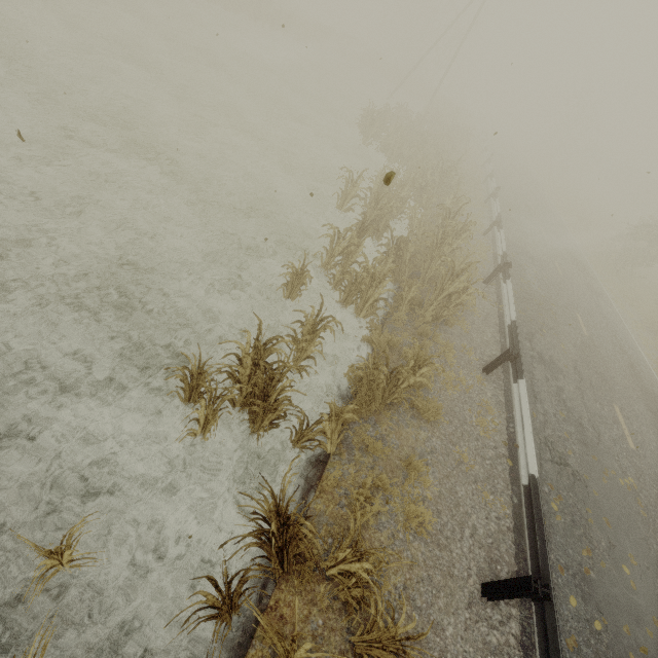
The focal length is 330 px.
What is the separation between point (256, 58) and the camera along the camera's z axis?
22.2 metres

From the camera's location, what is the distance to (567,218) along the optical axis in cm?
2891

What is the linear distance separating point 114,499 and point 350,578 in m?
3.15

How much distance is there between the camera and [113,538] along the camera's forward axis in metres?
4.00

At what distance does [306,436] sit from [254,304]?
3558mm

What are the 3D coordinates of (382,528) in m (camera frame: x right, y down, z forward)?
(0.82, 3.02, 4.97)

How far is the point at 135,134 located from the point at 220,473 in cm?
1066

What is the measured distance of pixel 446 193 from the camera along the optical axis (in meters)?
16.7

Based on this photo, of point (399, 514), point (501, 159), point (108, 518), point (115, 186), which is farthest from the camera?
point (501, 159)

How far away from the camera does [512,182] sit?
27.8 metres

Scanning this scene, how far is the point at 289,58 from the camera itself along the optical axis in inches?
1044

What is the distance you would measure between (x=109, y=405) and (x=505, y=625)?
664cm

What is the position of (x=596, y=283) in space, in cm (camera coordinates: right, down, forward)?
(1492, -255, 1833)

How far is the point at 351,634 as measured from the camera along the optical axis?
3.99m

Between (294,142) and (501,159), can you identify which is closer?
(294,142)

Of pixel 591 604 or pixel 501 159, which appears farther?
pixel 501 159

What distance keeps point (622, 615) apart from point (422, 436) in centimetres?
411

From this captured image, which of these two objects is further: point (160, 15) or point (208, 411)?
point (160, 15)

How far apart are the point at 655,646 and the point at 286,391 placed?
7.18 metres

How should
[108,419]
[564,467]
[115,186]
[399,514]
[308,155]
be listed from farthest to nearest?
[308,155] > [115,186] > [564,467] > [399,514] > [108,419]

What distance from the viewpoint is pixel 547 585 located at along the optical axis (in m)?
4.39

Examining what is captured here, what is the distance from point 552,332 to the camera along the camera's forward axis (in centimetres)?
1146

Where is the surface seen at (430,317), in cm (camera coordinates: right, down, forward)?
(259, -30, 841)
